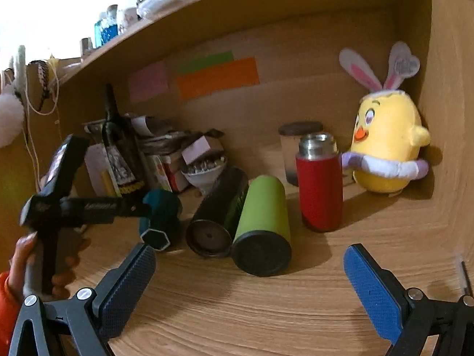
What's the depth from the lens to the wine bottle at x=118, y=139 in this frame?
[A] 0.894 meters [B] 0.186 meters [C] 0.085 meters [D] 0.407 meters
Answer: [D]
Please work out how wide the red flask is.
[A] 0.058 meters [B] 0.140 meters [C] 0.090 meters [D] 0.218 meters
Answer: [A]
